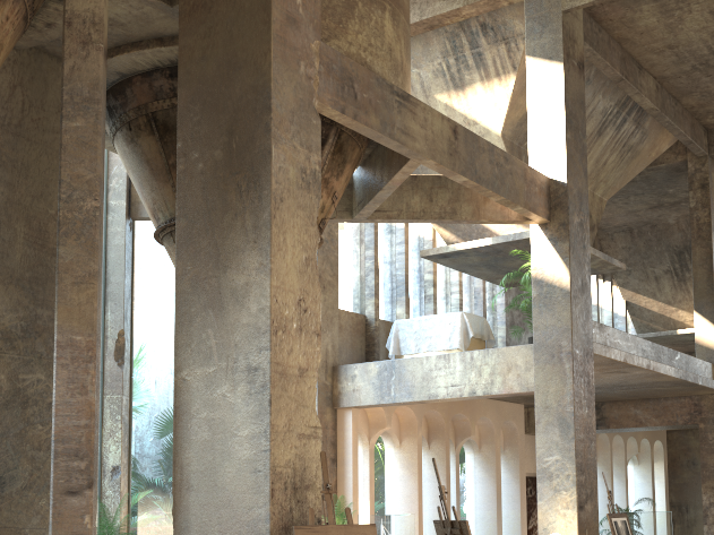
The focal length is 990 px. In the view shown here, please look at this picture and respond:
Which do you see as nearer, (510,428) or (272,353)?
(272,353)

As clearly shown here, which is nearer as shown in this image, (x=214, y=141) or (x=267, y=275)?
(x=267, y=275)

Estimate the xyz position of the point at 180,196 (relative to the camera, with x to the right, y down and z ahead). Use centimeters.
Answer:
(-150, -59, 876)

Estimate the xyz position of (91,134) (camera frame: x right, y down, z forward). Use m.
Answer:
(-2.20, -1.08, 8.66)

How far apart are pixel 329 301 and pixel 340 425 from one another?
6.92ft

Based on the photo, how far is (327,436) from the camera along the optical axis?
53.6 ft

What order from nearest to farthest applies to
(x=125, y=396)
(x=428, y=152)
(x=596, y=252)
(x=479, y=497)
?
(x=428, y=152) → (x=125, y=396) → (x=596, y=252) → (x=479, y=497)

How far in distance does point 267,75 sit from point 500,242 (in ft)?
31.0

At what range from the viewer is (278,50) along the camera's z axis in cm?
846

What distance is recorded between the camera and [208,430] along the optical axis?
8062 mm

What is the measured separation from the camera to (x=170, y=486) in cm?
5419

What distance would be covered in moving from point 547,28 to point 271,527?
987 centimetres

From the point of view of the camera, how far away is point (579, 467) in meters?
13.4

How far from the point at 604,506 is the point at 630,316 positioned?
5807 millimetres

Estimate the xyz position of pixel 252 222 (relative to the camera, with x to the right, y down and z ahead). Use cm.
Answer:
(-83, -35, 818)

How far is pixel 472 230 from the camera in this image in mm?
18024

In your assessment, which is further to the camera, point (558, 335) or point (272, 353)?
point (558, 335)

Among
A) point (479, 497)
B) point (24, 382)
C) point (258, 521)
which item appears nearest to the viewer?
point (258, 521)

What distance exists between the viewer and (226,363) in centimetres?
808

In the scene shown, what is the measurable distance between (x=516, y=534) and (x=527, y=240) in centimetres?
708

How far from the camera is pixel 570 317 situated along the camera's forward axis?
13.8m

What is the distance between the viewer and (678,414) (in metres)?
19.8

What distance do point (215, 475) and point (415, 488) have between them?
33.7 ft
